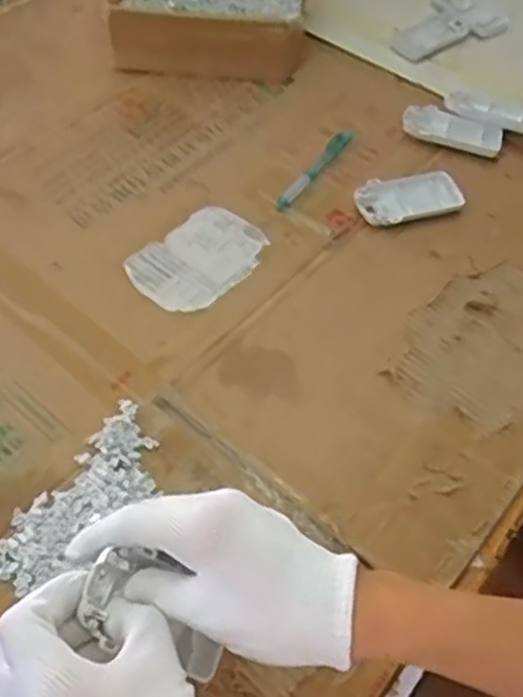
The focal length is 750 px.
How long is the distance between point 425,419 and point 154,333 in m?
0.212

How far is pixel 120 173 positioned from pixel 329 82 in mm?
248

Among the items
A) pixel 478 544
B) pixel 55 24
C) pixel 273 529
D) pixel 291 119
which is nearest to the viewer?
pixel 273 529

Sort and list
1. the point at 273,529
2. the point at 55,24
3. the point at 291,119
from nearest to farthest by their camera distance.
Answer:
the point at 273,529
the point at 291,119
the point at 55,24

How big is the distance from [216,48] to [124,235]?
9.29 inches

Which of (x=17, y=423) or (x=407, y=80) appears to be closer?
(x=17, y=423)

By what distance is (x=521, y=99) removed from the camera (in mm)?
749

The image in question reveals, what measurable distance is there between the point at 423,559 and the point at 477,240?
11.49 inches

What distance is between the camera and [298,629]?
0.346m

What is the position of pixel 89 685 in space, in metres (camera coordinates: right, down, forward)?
(-0.073, 0.143, 0.325)

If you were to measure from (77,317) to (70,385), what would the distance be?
0.063 metres

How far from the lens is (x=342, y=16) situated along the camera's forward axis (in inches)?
30.99

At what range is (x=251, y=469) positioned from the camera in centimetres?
51.7

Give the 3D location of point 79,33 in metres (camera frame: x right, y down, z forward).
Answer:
(-0.203, -0.350, 0.817)

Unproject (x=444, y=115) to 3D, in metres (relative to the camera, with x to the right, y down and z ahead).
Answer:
(0.176, -0.224, 0.714)

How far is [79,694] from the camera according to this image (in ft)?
1.048

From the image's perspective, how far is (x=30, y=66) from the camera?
2.548 ft

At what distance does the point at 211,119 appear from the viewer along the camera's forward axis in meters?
0.723

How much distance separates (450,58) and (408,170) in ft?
0.621

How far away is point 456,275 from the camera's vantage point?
0.625 metres

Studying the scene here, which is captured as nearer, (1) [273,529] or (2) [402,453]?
(1) [273,529]

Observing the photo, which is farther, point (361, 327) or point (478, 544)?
point (361, 327)

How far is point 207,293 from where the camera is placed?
600 millimetres
